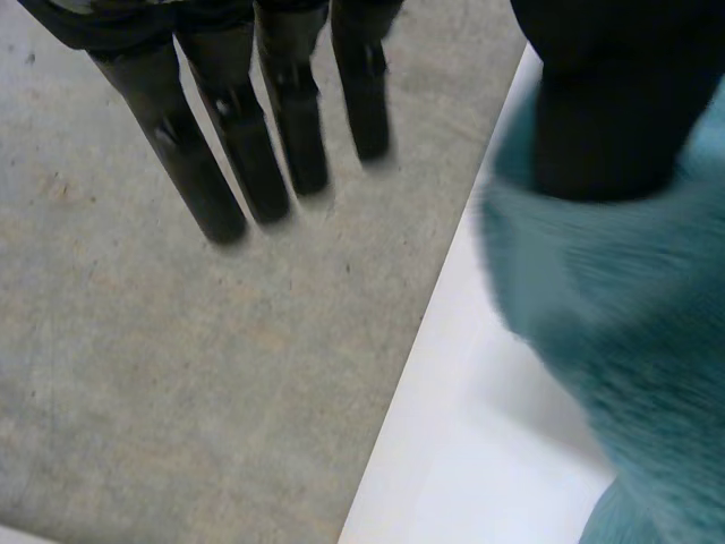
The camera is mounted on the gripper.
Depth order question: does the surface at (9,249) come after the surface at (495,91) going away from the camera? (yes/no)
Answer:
No.
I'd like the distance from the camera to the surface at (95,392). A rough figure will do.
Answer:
~45cm.
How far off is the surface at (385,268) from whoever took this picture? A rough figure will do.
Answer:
~50cm.
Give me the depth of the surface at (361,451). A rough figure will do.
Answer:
~49cm.
